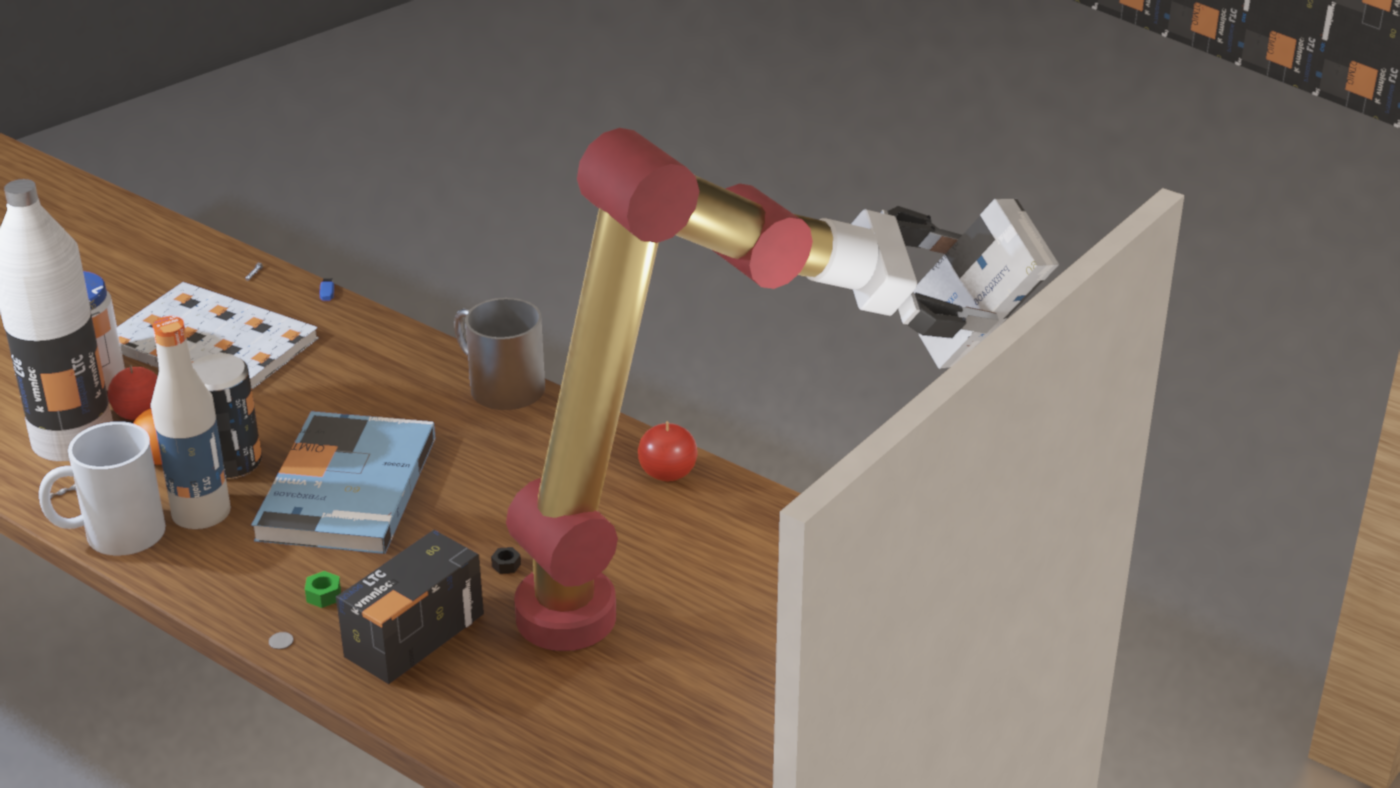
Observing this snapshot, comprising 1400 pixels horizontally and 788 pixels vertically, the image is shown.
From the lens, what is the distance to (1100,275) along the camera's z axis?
167.2 cm

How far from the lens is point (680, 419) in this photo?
3751mm

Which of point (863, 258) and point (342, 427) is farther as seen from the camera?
point (342, 427)

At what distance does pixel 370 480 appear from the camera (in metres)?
2.194

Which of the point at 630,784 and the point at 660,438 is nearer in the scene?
the point at 630,784

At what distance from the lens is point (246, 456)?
2.220m

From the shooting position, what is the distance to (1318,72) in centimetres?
475.4

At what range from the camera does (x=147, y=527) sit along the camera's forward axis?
6.974 ft

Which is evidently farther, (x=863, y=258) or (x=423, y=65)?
(x=423, y=65)

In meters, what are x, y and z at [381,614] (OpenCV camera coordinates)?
(-0.292, 0.202, 1.936)

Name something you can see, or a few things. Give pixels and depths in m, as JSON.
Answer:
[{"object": "mug", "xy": [111, 489], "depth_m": 2.080}, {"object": "plug", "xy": [327, 289], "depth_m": 2.523}]

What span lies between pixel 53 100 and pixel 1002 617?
3.436 m

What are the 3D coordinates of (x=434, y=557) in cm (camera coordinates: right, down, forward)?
(-25.2, 15.5, 200.3)

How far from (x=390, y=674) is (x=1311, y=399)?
2314 millimetres

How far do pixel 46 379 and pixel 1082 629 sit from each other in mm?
1090

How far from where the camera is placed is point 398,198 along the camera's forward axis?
4406mm

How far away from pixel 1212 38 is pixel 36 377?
3428 millimetres

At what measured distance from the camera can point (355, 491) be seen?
2.178 m
